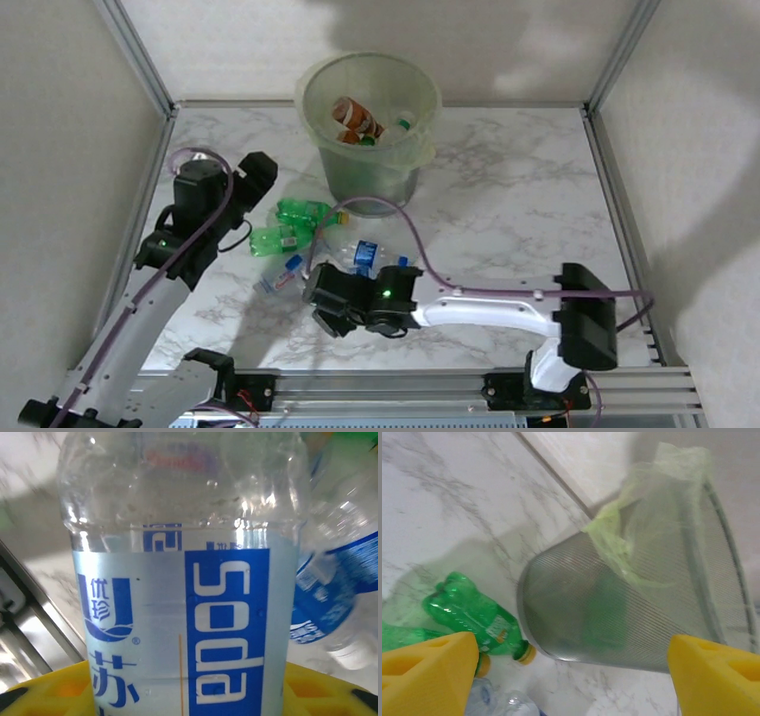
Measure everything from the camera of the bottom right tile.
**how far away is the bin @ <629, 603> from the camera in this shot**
23.3 centimetres

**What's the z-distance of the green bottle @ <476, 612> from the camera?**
27.1 centimetres

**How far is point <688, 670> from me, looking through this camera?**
7.9 centimetres

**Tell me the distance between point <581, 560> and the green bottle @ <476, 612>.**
14.1 centimetres

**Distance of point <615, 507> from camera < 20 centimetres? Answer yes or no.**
No

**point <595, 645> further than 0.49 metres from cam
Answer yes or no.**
No

